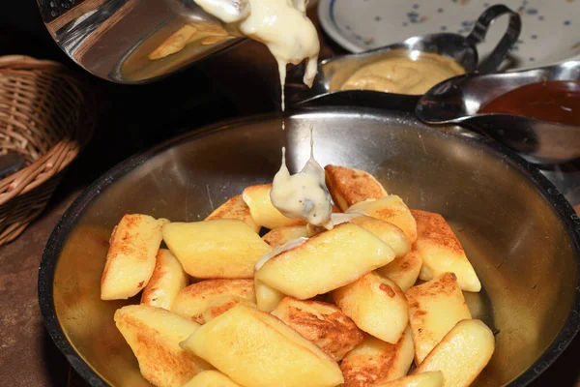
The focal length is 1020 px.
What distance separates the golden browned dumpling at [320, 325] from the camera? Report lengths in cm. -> Maybe 41.3 cm.
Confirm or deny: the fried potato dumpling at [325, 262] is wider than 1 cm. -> yes
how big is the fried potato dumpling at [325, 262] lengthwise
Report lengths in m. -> Around 0.056 m long.
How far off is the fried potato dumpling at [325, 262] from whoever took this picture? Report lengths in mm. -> Maybe 424 mm.
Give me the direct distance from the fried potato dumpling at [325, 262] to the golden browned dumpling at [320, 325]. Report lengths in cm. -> That's roughly 2.7 cm.
